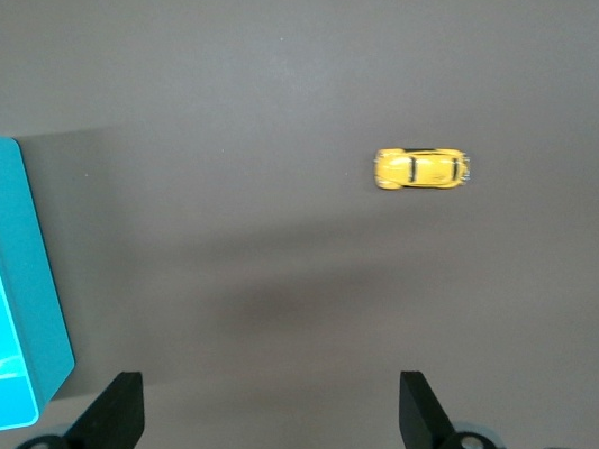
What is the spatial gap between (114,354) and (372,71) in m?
0.481

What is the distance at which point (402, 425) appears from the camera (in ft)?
0.474

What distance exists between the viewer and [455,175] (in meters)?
0.500

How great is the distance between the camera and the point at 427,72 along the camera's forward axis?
0.502 m

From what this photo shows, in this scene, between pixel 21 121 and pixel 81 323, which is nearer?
pixel 21 121

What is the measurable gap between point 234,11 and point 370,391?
1.646 ft

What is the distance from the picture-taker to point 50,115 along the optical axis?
50.6cm

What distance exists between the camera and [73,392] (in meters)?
0.577

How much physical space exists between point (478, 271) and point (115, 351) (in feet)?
1.569

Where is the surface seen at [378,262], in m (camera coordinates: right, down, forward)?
(0.098, 0.047, 0.547)

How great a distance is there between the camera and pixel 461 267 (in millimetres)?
550

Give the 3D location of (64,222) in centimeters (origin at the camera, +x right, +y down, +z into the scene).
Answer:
(-28.8, -0.2, 53.2)

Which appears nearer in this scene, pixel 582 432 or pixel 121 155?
pixel 121 155

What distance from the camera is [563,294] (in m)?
0.559

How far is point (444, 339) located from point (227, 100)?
40.7 cm

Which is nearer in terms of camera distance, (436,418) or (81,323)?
(436,418)

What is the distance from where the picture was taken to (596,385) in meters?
0.585

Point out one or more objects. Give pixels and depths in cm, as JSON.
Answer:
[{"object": "yellow beetle car", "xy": [420, 168], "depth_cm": 49.2}, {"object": "bin", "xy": [34, 280], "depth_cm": 50.0}]
